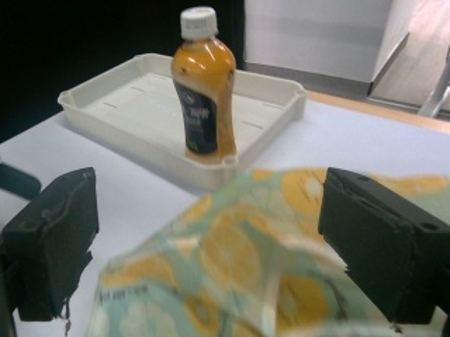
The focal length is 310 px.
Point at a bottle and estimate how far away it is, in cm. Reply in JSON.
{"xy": [204, 65], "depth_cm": 26.7}
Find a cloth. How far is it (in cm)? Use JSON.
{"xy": [235, 274], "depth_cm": 19.9}
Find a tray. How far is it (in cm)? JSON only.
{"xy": [121, 107], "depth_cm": 50.0}
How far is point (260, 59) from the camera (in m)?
1.863
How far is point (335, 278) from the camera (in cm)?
18.4
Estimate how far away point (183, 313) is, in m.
0.213
